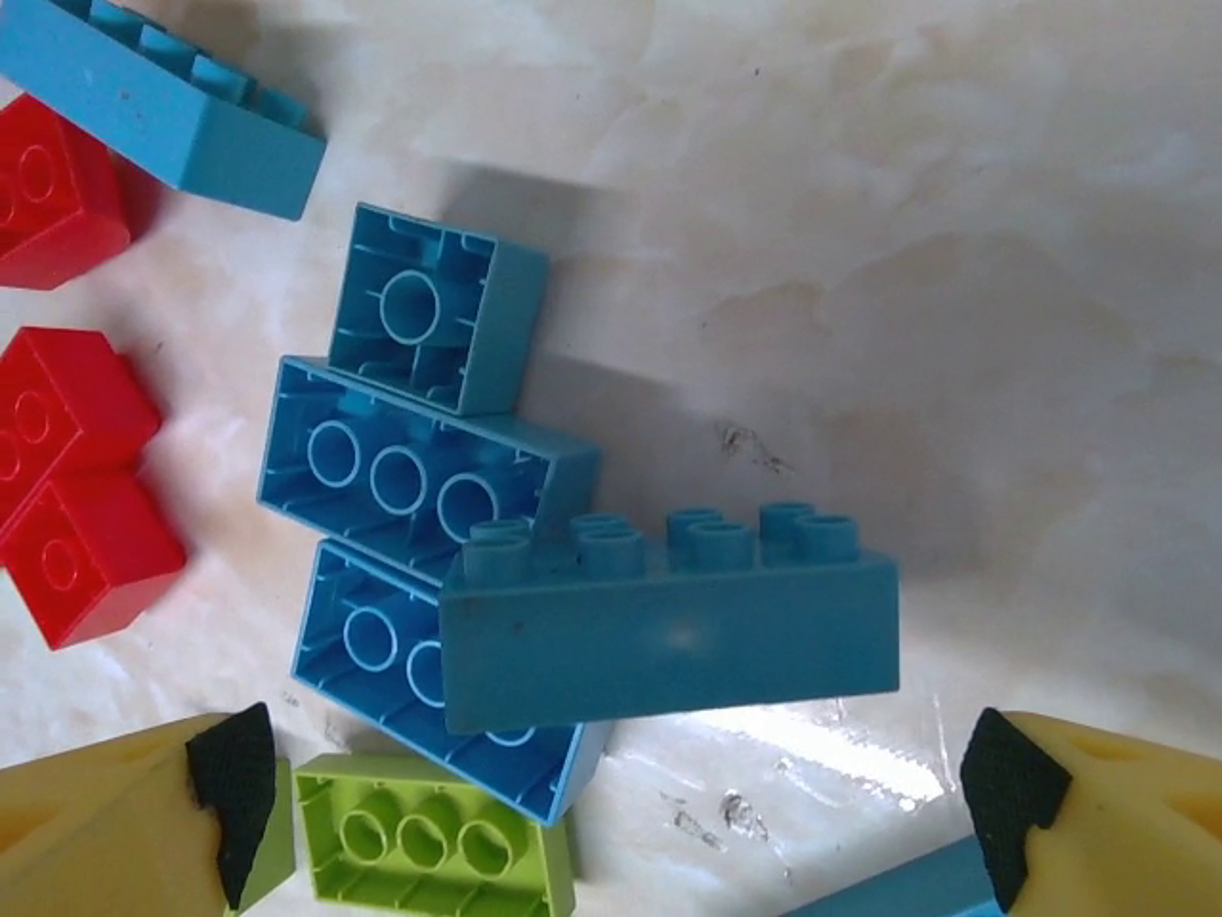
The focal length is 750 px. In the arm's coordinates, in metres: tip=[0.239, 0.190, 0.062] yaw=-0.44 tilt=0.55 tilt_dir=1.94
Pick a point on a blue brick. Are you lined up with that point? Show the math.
Blue brick: pixel (222, 138)
Spot straight below the gripper: (663, 700)
Error right in the picture ≈ -0.094 m
Error up in the picture ≈ 0.095 m
Picture right, in the arm's axes = (cos(yaw), sin(yaw)) = (cos(-0.44), sin(-0.44)) = (0.905, -0.426)
Picture up, in the arm's axes = (-sin(yaw), cos(yaw)) = (0.426, 0.905)
Move = error right × picture right + error up × picture up = -0.094 × (0.905, -0.426) + 0.095 × (0.426, 0.905) = (-0.045, 0.126) m
Target = tip + move = (0.239, 0.190) + (-0.045, 0.126) = (0.194, 0.316) m
Distance to move = √((-0.045)² + 0.126²) = 0.134 m
Lined up (within 0.02 m)? 0.134 ≥ 0.02, so no
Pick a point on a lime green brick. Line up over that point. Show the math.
Lime green brick: pixel (405, 839)
Spot straight below the gripper: (663, 700)
Error right in the picture ≈ -0.070 m
Error up in the picture ≈ -0.054 m
Picture right, in the arm's axes = (cos(yaw), sin(yaw)) = (cos(-0.44), sin(-0.44)) = (0.905, -0.426)
Picture up, in the arm's axes = (-sin(yaw), cos(yaw)) = (0.426, 0.905)
Move = error right × picture right + error up × picture up = -0.070 × (0.905, -0.426) + (-0.054) × (0.426, 0.905) = (-0.086, -0.019) m
Target = tip + move = (0.239, 0.190) + (-0.086, -0.019) = (0.153, 0.171) m
Distance to move = √((-0.086)² + (-0.019)²) = 0.088 m
Lined up already (within 0.02 m)? 0.088 ≥ 0.02, so no
